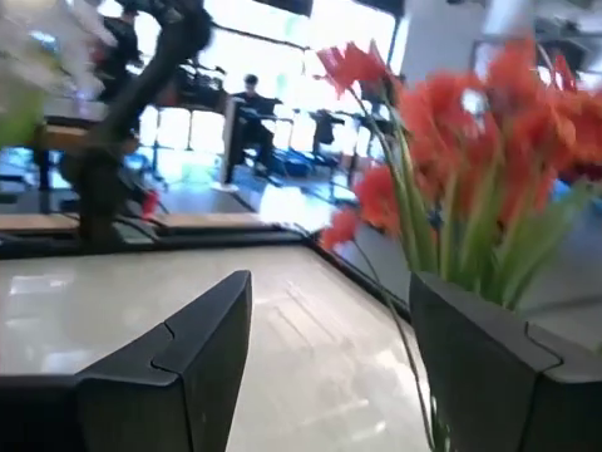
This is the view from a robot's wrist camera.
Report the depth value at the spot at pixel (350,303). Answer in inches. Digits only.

23.8

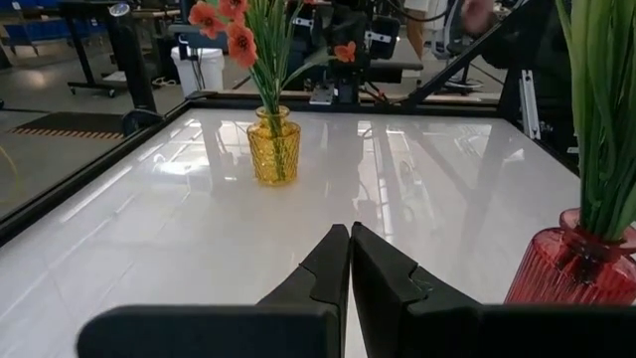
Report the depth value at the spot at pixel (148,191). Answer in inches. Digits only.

17.5

